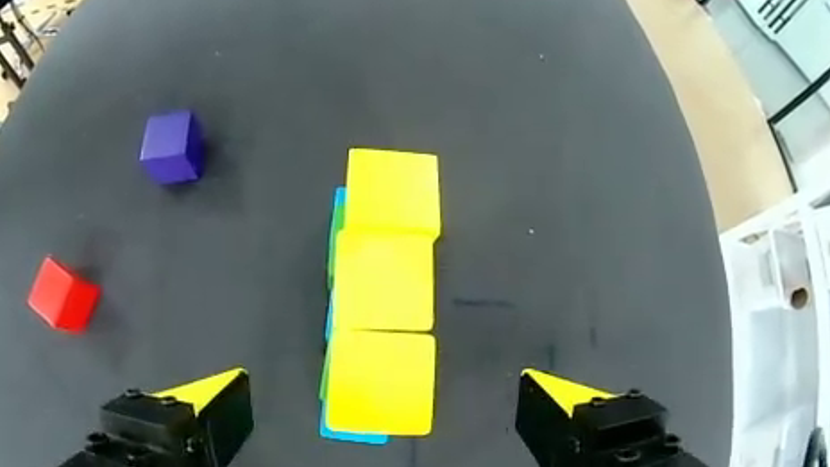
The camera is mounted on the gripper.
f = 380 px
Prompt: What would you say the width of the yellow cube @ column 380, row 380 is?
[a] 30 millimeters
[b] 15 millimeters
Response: [a] 30 millimeters

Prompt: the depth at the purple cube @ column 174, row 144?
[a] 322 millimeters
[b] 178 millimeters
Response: [b] 178 millimeters

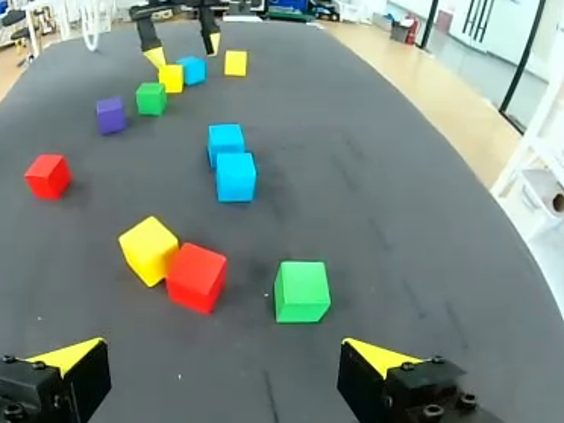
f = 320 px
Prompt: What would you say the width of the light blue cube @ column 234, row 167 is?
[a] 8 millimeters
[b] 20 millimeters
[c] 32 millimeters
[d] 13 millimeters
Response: [c] 32 millimeters

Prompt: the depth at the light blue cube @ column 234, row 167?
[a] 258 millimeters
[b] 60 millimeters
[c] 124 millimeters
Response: [a] 258 millimeters

